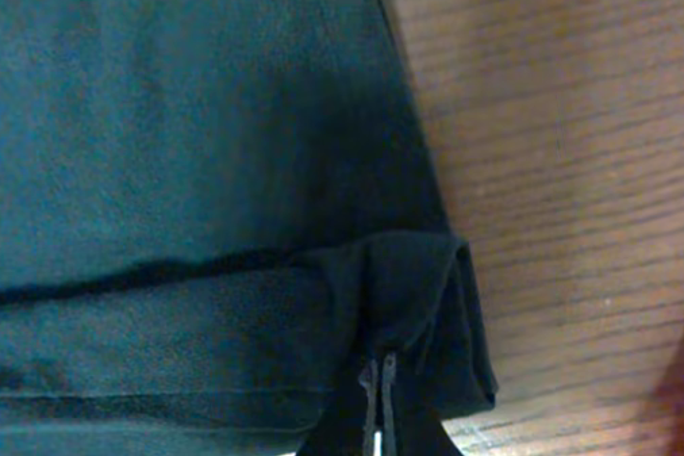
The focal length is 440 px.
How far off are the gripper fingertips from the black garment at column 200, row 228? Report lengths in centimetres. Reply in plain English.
Estimated at 5.6 centimeters.
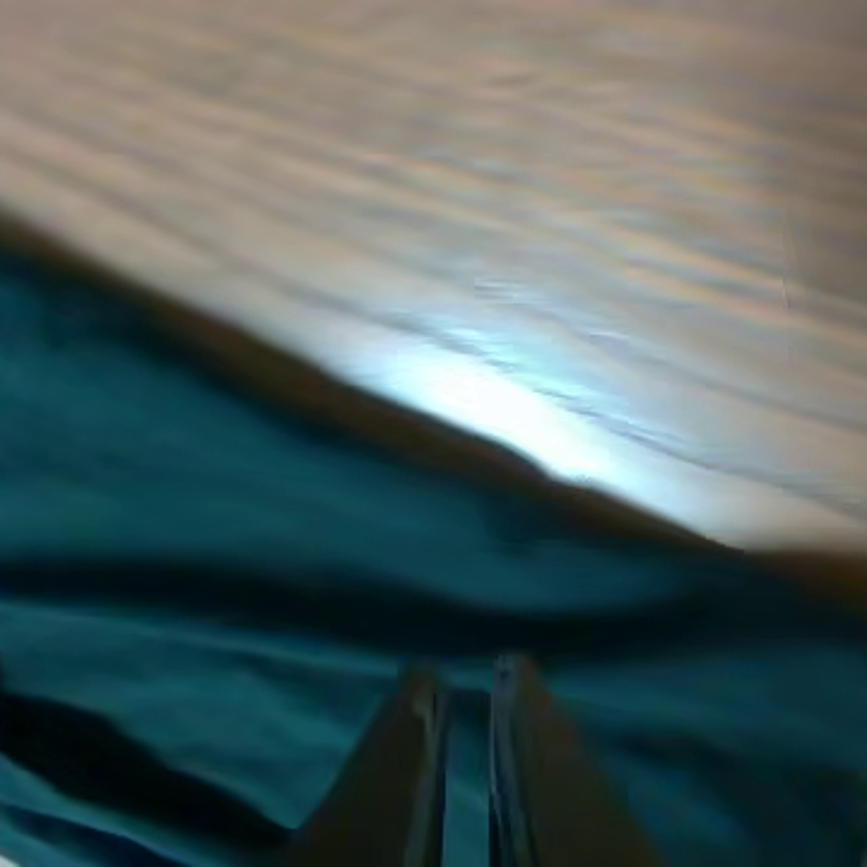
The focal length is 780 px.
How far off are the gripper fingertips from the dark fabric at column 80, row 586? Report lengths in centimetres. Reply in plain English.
Estimated at 19.0 centimeters.
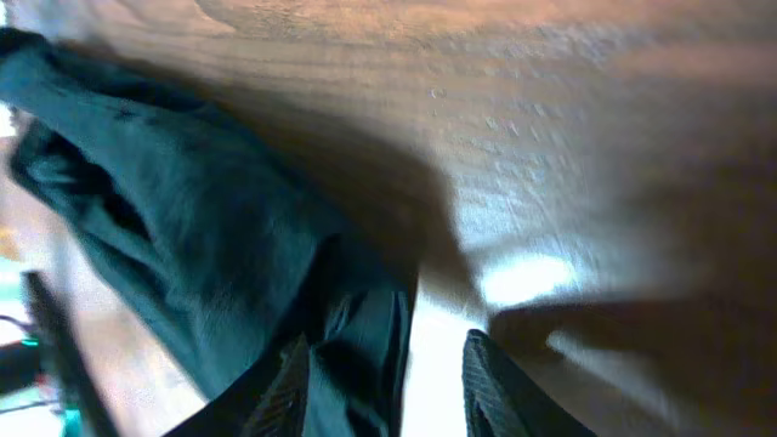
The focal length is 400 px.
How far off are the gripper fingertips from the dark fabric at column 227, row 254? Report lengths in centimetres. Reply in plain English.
Estimated at 4.5 centimeters.
